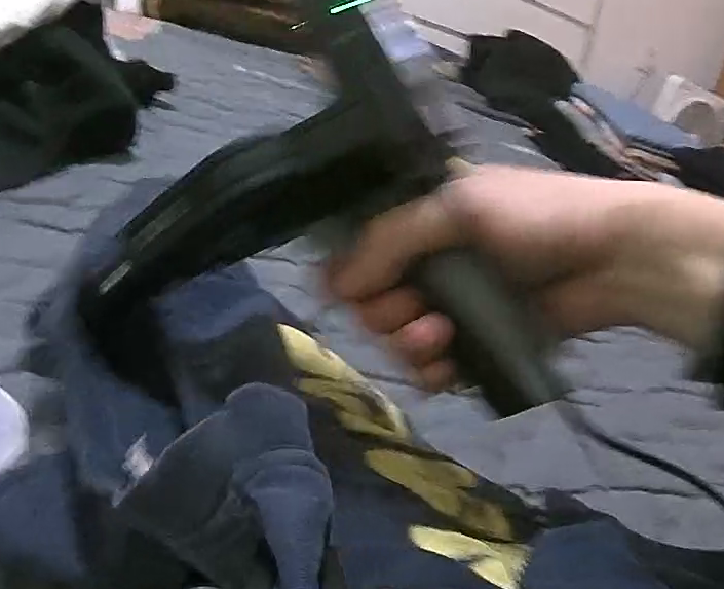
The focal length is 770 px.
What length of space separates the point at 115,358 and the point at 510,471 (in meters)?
0.252

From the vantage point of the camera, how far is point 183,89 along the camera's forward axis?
3.337ft

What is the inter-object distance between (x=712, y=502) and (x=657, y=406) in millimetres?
131

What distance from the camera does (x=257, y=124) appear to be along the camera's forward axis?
96.6 cm

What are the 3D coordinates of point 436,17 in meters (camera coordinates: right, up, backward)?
(0.204, 0.730, -1.934)

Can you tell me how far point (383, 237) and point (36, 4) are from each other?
0.470 meters

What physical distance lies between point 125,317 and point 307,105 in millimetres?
952

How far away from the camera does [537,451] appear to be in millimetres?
465

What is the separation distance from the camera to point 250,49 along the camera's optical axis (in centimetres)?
144.8

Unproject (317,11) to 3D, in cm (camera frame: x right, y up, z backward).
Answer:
(-1.3, 9.5, -24.5)

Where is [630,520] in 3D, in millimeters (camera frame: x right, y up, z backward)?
(165, -134, -434)

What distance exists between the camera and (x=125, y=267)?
0.256 meters

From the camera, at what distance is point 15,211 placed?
1.694 ft

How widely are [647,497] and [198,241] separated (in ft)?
1.191

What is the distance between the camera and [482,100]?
6.020ft

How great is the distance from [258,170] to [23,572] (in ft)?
0.553

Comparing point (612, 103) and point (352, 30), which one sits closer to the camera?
point (352, 30)

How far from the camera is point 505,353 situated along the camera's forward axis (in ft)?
0.835

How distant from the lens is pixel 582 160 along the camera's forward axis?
4.699 feet
